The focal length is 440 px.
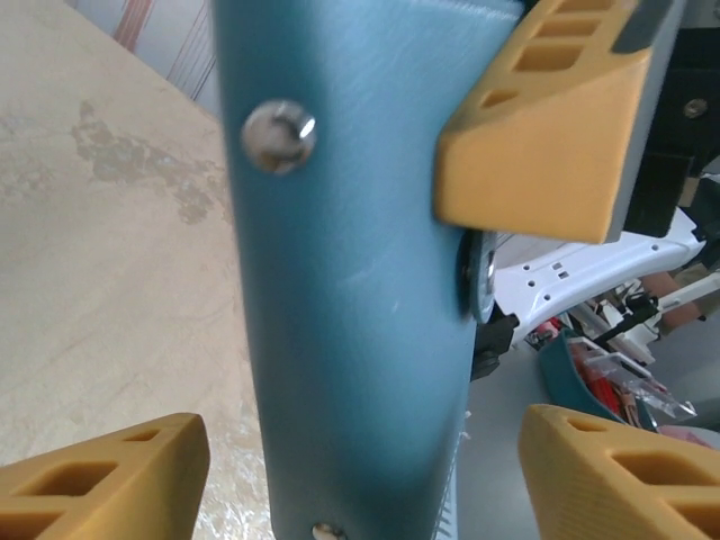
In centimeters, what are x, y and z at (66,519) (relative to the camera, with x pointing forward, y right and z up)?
(5.6, -3.7, -3.3)

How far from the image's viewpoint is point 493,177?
7.2cm

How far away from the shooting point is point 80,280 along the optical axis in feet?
1.075

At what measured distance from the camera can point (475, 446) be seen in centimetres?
51.6

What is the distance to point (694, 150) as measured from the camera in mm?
114

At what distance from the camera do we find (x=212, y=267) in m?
0.424

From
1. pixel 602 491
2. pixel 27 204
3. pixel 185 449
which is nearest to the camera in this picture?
pixel 602 491

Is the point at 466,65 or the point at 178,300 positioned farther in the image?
the point at 178,300

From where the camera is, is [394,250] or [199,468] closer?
[394,250]

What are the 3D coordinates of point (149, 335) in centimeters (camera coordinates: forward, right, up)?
(33.7, -15.9, -5.3)

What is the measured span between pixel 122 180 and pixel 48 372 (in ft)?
0.689

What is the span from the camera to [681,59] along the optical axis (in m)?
0.112

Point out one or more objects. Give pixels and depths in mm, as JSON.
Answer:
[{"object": "card holder", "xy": [338, 281], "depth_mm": 62}]

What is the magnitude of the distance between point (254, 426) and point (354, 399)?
0.306 metres

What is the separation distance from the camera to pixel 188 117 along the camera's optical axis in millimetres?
561

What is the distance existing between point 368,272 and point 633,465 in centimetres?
5.4

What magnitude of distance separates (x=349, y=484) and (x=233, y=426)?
27.9 cm

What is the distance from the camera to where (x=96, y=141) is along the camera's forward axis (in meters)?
0.428
